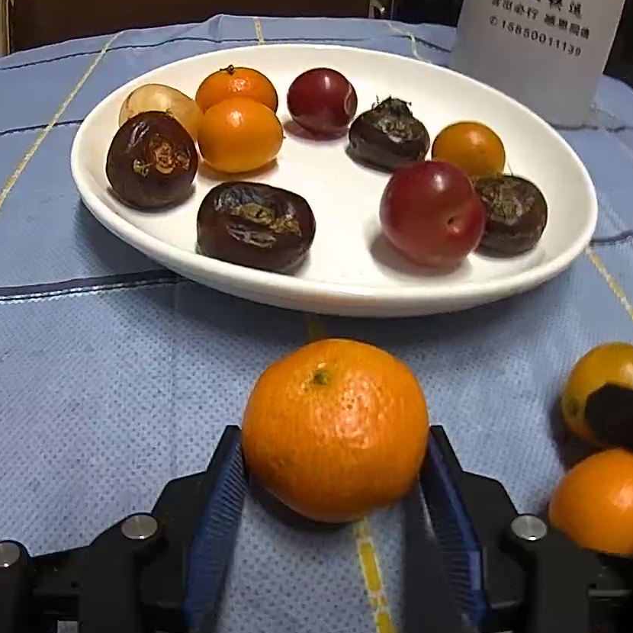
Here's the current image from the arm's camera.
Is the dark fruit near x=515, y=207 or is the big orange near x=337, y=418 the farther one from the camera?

the dark fruit

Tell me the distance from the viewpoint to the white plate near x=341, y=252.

0.186 m

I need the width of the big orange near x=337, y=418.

0.043 m

